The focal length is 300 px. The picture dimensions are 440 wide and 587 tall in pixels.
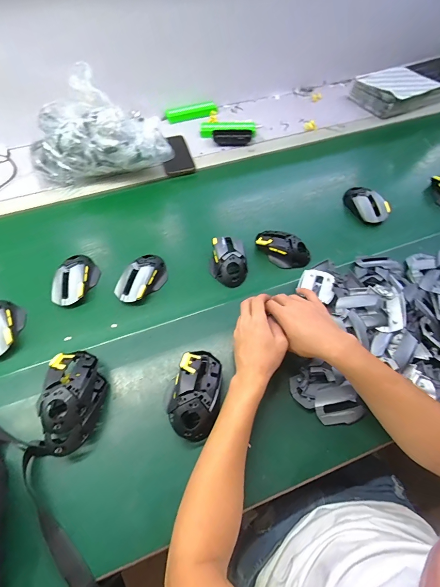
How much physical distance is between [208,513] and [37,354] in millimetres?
375

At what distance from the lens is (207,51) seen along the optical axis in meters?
1.510

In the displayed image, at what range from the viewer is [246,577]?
0.451 metres

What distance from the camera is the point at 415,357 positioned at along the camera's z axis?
0.483 metres

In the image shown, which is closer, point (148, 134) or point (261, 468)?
point (261, 468)

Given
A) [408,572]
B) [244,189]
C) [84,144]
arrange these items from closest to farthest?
[408,572], [84,144], [244,189]

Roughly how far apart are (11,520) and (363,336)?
0.551 metres

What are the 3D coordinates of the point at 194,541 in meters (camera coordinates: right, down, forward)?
(-0.027, 0.268, 0.321)

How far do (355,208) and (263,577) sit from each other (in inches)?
27.31

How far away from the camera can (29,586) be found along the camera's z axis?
0.349 m

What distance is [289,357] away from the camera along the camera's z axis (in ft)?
1.581

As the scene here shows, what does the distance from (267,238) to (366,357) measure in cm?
30.2

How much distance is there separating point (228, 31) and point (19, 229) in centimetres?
132.5

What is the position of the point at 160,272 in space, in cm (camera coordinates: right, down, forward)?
(-11.6, -4.2, 58.2)

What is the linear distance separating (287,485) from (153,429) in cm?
20.6

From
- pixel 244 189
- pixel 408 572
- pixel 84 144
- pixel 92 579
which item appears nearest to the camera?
pixel 408 572

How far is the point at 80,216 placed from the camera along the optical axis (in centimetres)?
83.1

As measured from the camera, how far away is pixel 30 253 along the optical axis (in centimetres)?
84.4

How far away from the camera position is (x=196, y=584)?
28.6 centimetres

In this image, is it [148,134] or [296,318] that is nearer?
[296,318]

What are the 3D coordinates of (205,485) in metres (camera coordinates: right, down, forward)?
(-0.017, 0.227, 0.351)

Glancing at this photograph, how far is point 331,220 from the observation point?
64.9 centimetres
